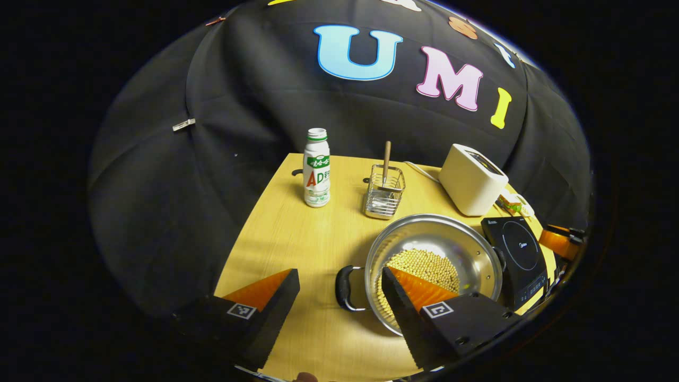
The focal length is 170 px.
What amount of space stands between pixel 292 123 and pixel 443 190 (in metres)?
0.616

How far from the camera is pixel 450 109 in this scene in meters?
0.552

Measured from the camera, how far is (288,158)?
0.581m

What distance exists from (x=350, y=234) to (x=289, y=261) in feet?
0.454

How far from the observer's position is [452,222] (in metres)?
0.294

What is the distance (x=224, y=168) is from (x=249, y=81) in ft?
1.360

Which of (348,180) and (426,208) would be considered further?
(348,180)

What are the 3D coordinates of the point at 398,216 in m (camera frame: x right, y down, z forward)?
(0.136, 0.060, 0.407)

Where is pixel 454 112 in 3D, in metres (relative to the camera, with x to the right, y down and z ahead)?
(0.497, -0.418, 0.557)

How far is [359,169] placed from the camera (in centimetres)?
56.6

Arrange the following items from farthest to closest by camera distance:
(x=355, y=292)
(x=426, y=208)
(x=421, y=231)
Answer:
(x=426, y=208), (x=421, y=231), (x=355, y=292)

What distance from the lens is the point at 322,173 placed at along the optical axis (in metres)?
0.343

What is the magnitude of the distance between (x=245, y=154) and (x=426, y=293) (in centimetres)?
74.3

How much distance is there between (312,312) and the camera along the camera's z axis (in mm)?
204

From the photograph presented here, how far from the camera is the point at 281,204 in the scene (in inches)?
15.44

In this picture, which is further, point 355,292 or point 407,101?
point 407,101

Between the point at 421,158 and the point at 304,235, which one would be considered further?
the point at 421,158

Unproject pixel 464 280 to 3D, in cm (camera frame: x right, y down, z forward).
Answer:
(24.5, 19.6, 23.5)

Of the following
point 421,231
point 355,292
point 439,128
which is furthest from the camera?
point 439,128

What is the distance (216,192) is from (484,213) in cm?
101.5

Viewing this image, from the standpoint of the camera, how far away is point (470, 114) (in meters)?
0.548

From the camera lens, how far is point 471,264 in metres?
0.250

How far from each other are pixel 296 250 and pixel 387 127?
608 millimetres
